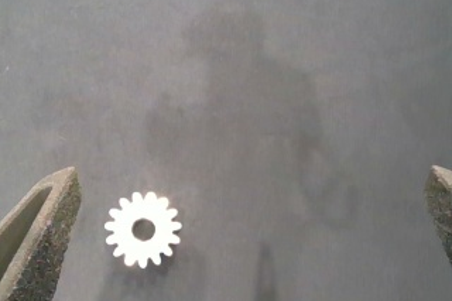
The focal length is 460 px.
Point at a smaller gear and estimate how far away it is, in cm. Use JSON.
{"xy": [141, 225], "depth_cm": 31.2}
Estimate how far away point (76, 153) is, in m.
0.335
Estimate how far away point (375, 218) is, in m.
0.357
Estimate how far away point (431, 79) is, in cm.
37.2
